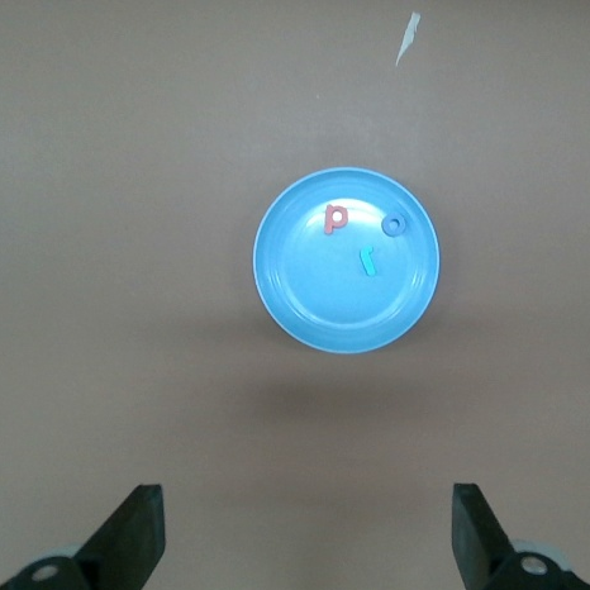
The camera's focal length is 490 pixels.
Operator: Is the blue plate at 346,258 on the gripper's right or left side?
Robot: right
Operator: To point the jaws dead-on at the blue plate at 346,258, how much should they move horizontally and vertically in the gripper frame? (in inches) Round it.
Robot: 1 to the right, 3 up
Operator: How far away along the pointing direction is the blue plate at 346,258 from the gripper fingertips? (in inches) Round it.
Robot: 15
